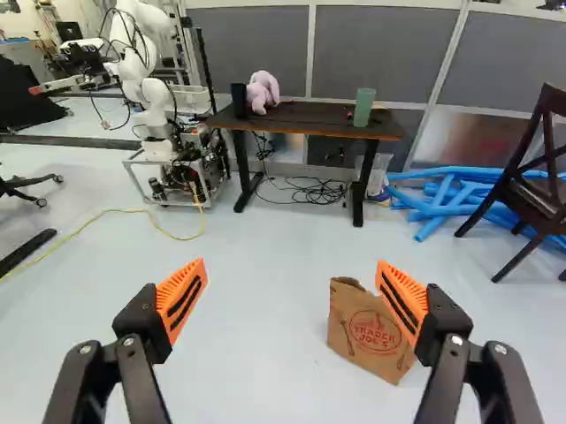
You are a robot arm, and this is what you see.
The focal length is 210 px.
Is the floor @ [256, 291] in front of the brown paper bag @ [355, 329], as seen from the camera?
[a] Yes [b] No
b
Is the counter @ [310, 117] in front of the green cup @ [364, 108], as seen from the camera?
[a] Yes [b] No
b
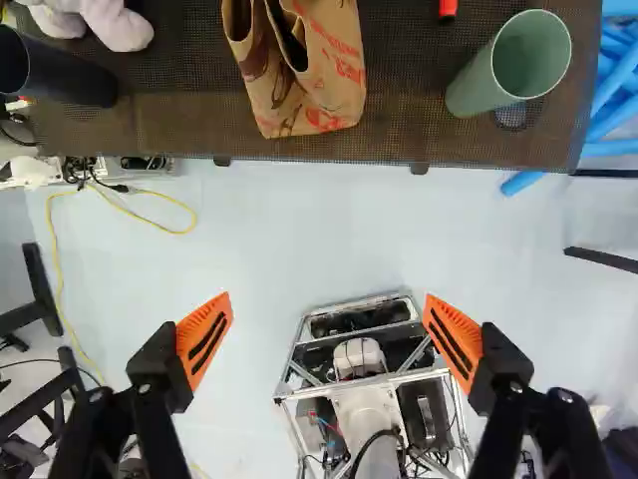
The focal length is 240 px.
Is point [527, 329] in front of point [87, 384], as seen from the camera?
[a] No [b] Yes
b
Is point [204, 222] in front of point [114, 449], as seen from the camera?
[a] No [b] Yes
a
